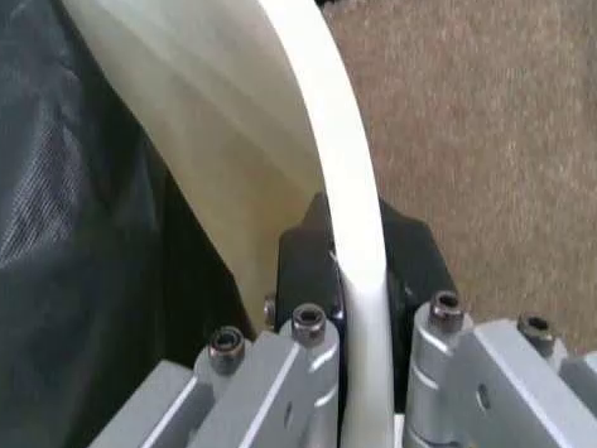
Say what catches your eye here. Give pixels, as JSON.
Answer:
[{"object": "bag", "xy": [14, 224]}]

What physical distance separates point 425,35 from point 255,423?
0.409 meters

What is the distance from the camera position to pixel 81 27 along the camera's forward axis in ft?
0.548

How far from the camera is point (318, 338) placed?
0.281ft

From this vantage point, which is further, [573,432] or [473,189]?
[473,189]

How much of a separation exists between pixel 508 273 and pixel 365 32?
23.1 cm

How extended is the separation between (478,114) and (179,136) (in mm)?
302

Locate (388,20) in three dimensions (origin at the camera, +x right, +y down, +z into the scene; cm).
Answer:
(9.5, -16.1, 42.7)

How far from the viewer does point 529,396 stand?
0.065m

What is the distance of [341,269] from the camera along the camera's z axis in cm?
10.2

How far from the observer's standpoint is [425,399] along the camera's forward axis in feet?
0.298

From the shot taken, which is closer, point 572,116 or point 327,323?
point 327,323

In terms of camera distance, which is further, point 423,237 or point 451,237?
point 451,237

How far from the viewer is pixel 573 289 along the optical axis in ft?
1.113

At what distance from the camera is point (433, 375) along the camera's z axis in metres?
0.088

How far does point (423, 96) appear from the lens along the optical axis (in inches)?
15.98

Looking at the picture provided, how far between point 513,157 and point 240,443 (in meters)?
0.377

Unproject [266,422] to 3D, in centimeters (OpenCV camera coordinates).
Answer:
(-0.5, 2.4, 6.8)
